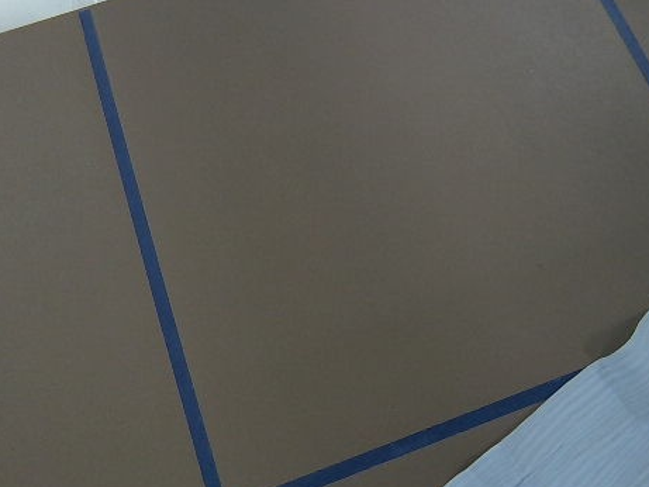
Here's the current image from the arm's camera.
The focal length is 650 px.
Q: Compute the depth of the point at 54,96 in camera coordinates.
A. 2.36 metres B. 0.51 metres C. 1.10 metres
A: B.
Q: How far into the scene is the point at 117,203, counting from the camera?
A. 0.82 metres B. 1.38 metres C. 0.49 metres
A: C.
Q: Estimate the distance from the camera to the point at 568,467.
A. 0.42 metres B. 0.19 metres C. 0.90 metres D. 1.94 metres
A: A.
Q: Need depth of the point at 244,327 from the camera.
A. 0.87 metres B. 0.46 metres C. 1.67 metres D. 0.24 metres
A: B.
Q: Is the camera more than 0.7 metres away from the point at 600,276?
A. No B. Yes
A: A.
